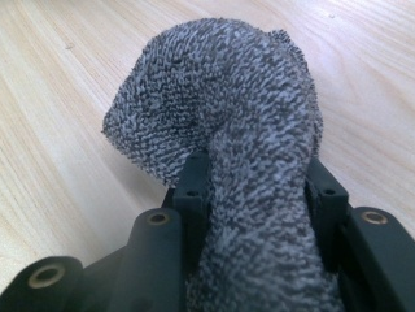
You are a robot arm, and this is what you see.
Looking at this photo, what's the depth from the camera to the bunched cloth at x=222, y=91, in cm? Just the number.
8.3

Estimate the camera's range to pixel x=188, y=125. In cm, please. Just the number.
9.5

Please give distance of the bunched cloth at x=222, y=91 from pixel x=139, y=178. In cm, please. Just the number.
6.4

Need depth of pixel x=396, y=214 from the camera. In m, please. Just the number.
0.105

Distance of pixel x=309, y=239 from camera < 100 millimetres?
Yes.

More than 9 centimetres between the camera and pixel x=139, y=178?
Yes.

